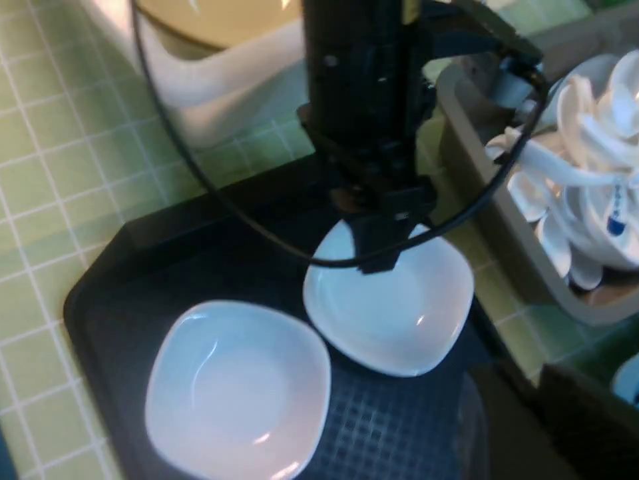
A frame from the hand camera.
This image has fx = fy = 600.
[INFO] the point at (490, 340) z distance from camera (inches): 20
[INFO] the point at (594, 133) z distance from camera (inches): 18
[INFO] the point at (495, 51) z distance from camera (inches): 13
